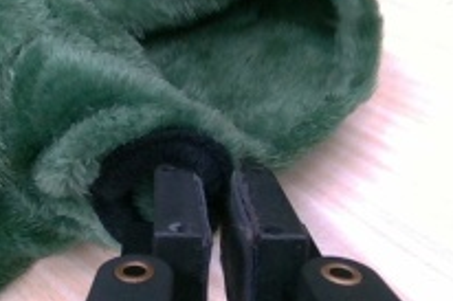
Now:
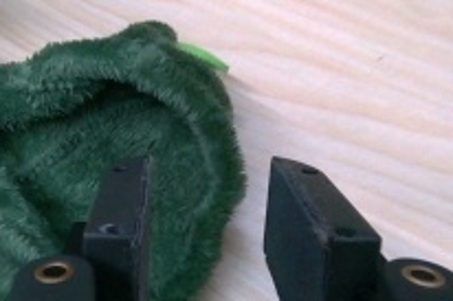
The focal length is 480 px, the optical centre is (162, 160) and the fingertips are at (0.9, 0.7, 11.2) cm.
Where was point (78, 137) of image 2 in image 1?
[179, 49]
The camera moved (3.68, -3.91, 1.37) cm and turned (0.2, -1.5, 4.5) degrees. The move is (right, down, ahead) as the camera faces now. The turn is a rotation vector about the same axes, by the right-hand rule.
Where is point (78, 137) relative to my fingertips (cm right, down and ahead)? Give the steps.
Same point in image 1: (179, 49)
Lens distortion: small
With the camera's turn undone = (179, 49) rotated by (-0.2, 1.5, -4.5) degrees = (183, 49)
Shift in x = 183 - 78 = 105 px
Pixels from centre = 183 - 162 = 21 px
Depth = (focal length * move right - pixels from centre * move ahead) / shift = (480 * 3.68 - 21 * 1.37) / 105 = (1766.4 - 28.77) / 105 = 1737.63 / 105 = 16.5 cm
Right of the camera = (x - centre x) * depth / focal length = (78 - 162) * 16.5 / 480 = -2.9 cm
Down from the camera = (y - centre y) * depth / focal length = (137 - 160) * 16.5 / 480 = -0.8 cm
From the fingertips = (right, down, depth) - fingertips = (-2.9, -0.8, 16.5) - (0.9, 0.7, 11.2) = (-3.8, -1.5, 5.3) cm
Between the fingers? no
